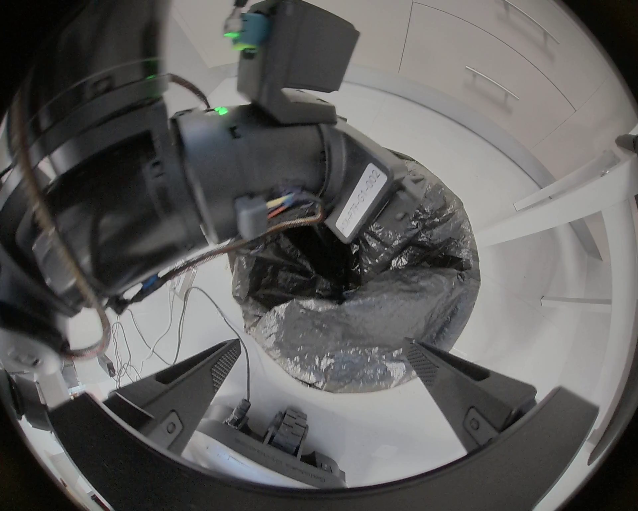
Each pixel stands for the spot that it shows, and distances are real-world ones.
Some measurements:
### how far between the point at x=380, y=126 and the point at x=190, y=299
762 mm

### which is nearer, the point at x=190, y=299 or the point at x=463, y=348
the point at x=463, y=348

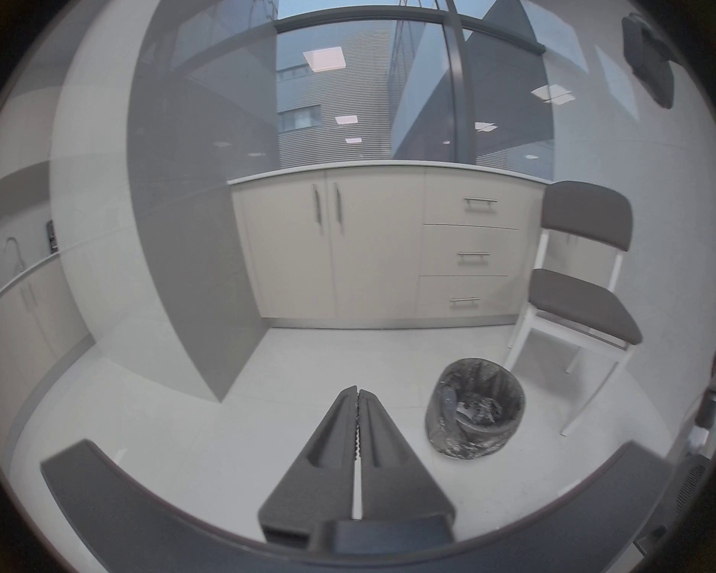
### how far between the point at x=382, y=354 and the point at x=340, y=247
518 mm

